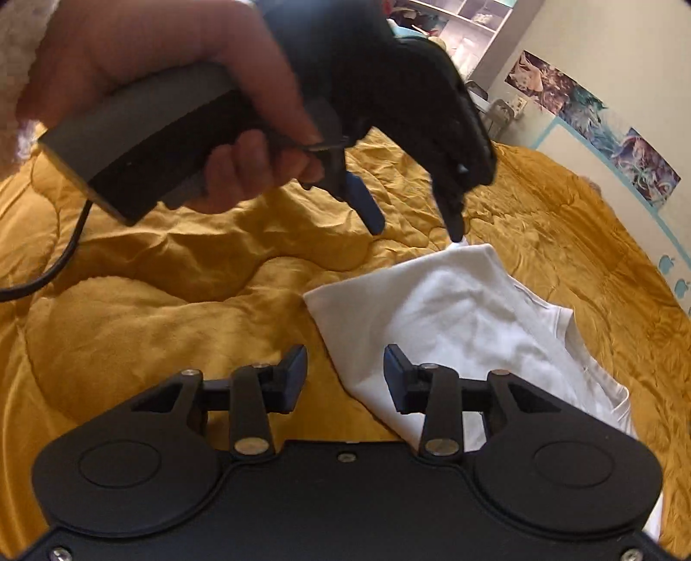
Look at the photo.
From this vantage point, how far off is the spot at (325, 277)?
(a) 22.3 cm
(b) 8.8 cm
(c) 35.5 cm
(d) 14.0 cm
(a) 22.3 cm
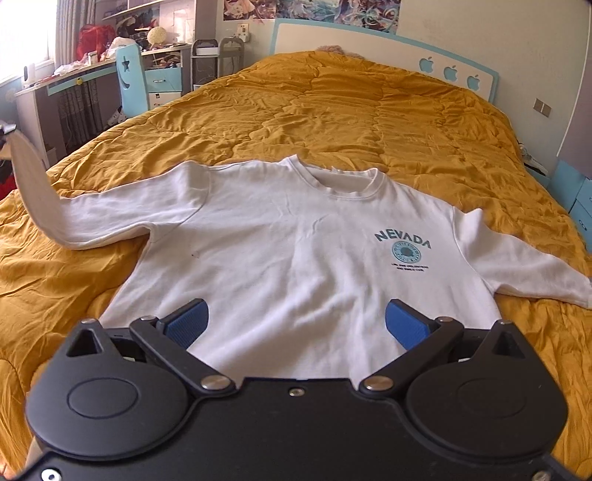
From this vantage point, how far off is the spot at (292, 222)?
(a) 40.9 cm
(b) 8.7 cm
(c) 18.9 cm
(d) 4.0 cm
(a) 40.9 cm
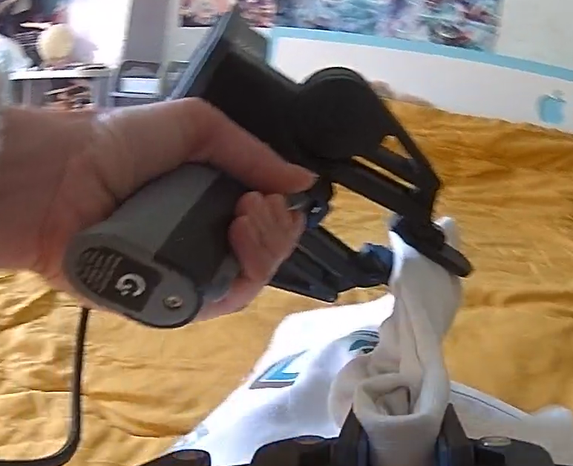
From this vantage point, how far off is the spot at (267, 13)?
(a) 855.8 cm
(b) 416.2 cm
(c) 202.4 cm
(c) 202.4 cm
